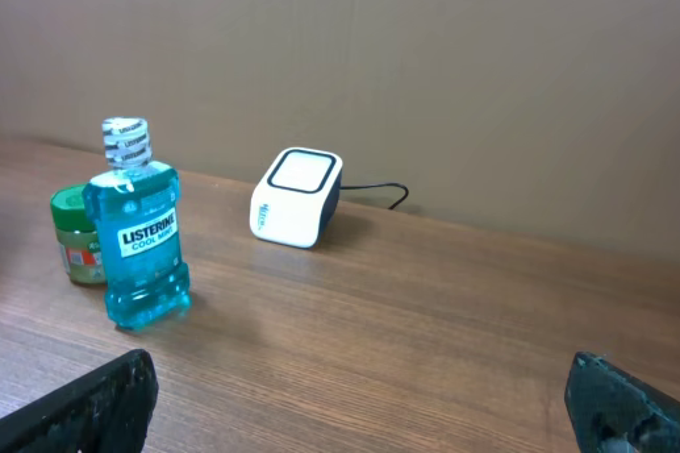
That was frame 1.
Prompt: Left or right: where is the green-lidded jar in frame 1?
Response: Left.

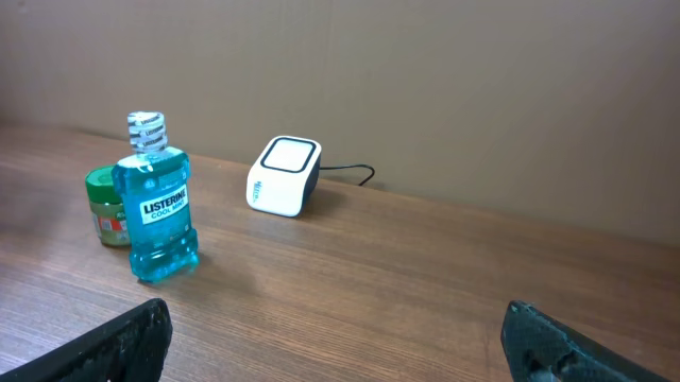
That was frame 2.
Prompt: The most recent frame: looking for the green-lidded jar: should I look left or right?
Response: Left.

